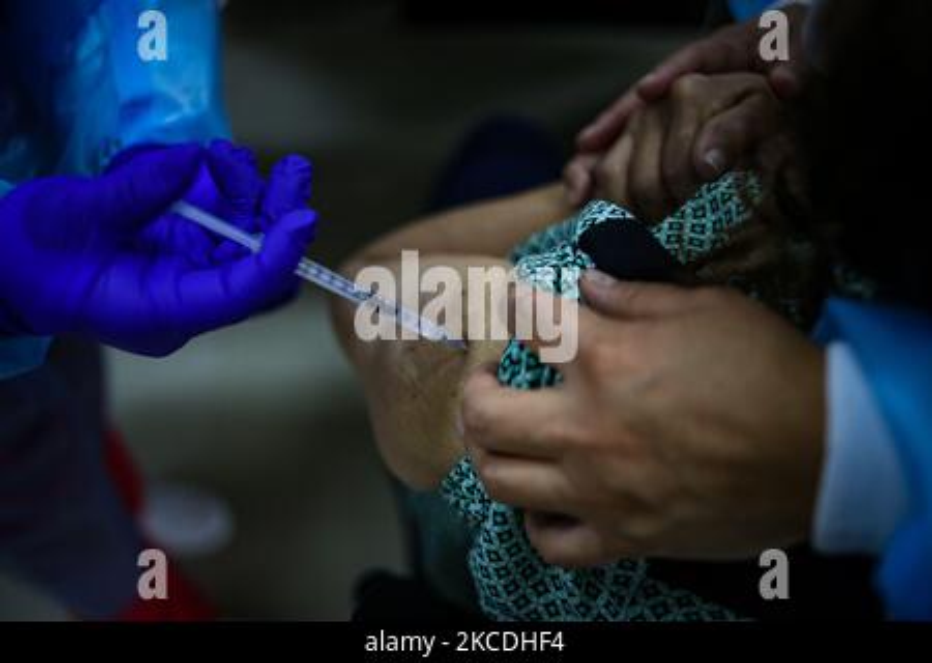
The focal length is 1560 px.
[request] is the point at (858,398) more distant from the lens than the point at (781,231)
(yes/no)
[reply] No.
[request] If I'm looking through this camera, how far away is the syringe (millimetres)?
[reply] 448 mm.
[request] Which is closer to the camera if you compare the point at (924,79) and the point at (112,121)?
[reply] The point at (924,79).
